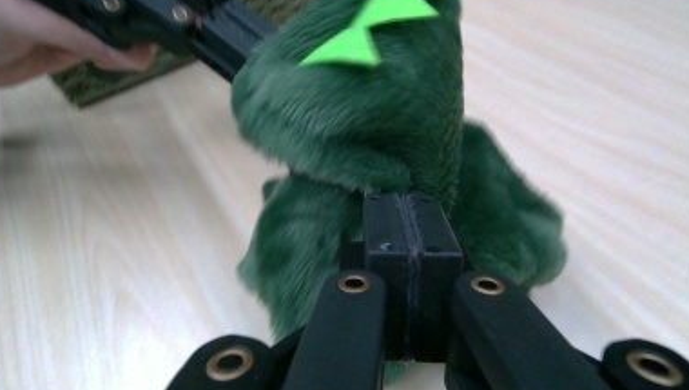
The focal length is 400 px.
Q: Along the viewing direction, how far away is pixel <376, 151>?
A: Approx. 10.0 centimeters
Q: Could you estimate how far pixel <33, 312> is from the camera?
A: Approx. 21.3 centimeters
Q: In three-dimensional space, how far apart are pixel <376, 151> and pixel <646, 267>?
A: Approx. 17.4 centimeters
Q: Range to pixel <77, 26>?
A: Approx. 15.9 centimeters
